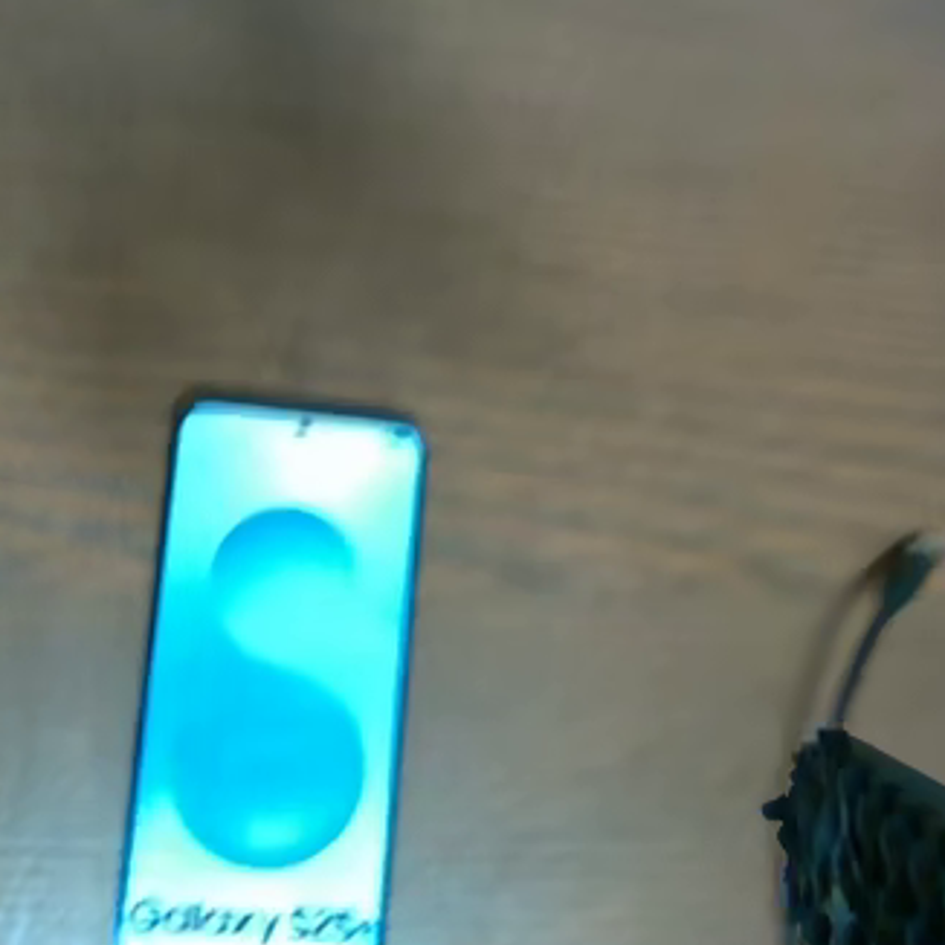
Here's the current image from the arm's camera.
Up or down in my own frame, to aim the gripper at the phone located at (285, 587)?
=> down
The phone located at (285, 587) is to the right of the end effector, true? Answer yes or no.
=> no
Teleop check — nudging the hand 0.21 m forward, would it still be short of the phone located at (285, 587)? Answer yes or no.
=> no
